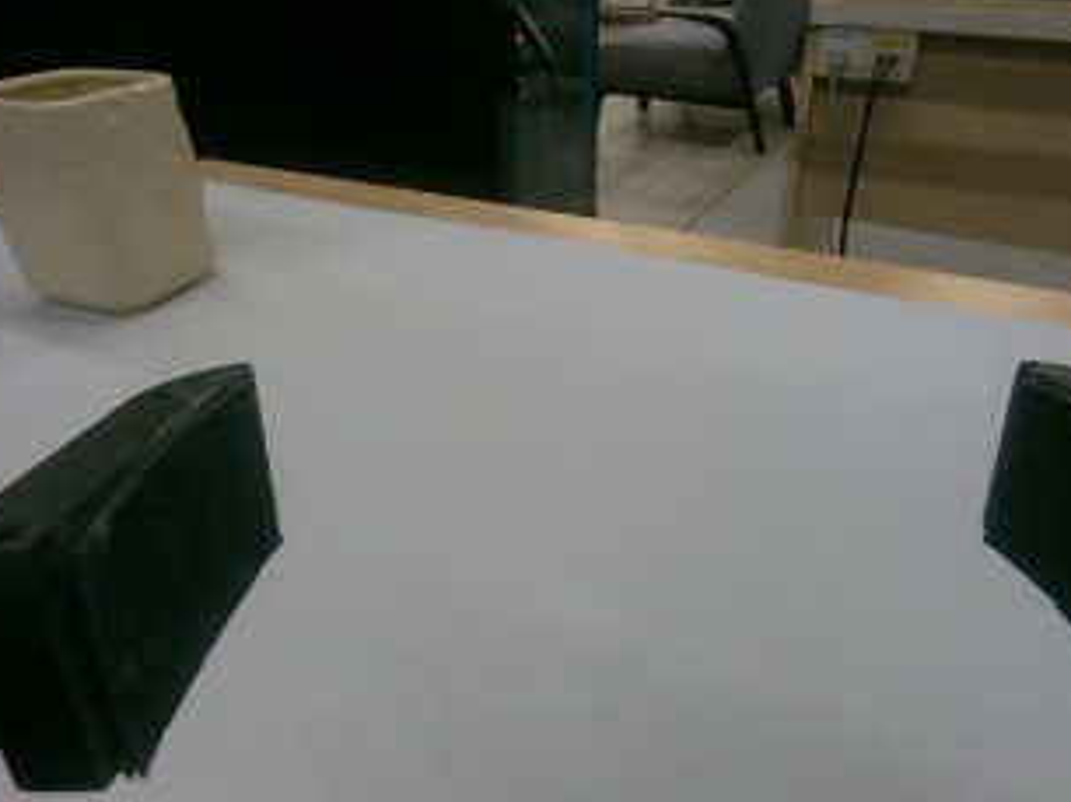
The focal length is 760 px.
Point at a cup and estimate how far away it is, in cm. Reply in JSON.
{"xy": [75, 138], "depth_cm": 35.3}
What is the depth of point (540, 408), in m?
0.330
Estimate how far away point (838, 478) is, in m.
0.288
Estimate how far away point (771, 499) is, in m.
0.278
